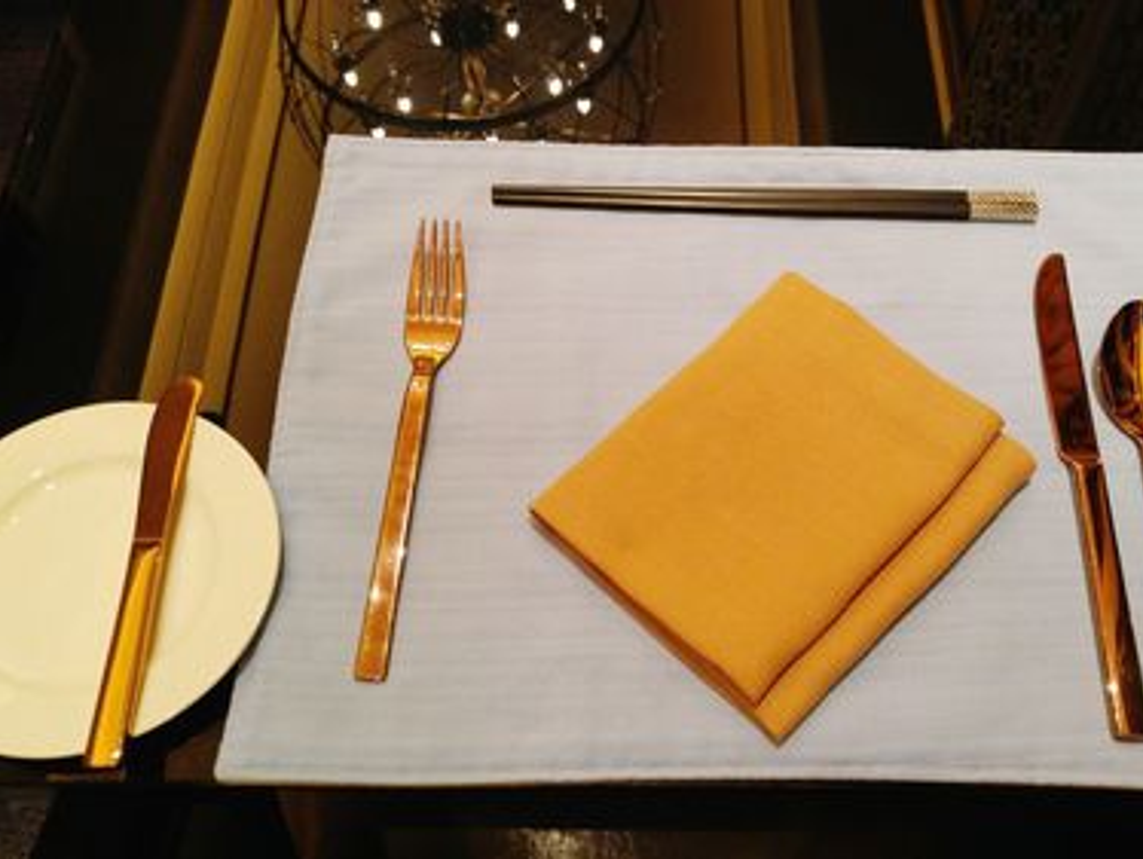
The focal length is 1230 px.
The estimated depth of the folded yellow napkin @ [783, 496] from the camera is 0.51 m.
The distance from the camera to the gold fork @ [411, 423] is 0.54 m.
The distance from the camera to the spot at [401, 350] is 0.56 m.
